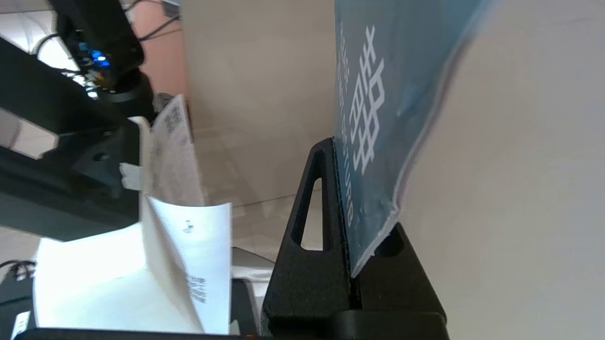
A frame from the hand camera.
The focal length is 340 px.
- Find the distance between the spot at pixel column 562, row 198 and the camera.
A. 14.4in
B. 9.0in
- A
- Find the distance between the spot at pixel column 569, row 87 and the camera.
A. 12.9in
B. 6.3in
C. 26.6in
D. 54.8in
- A
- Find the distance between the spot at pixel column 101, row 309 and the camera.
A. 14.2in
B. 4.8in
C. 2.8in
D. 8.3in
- D
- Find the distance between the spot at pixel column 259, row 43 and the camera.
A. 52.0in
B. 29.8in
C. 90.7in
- B
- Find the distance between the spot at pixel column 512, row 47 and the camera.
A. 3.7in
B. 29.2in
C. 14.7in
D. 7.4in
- C
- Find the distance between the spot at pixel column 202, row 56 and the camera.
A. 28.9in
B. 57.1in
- A
